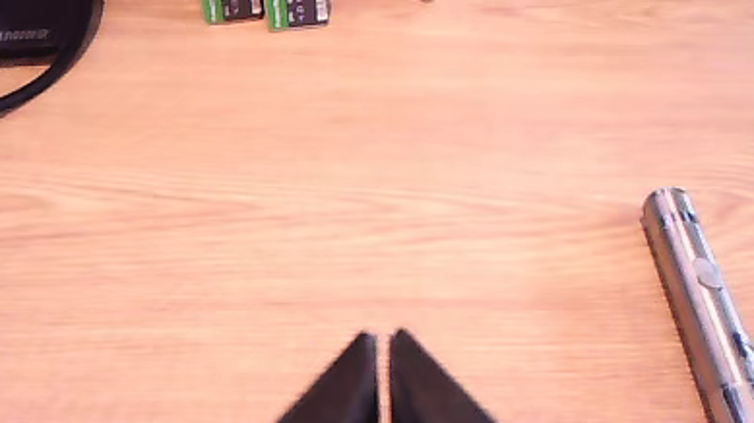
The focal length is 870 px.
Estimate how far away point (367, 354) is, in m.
0.123
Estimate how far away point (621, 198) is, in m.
0.339
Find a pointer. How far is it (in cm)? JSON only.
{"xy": [716, 334], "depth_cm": 26.4}
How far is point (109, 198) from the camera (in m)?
0.351
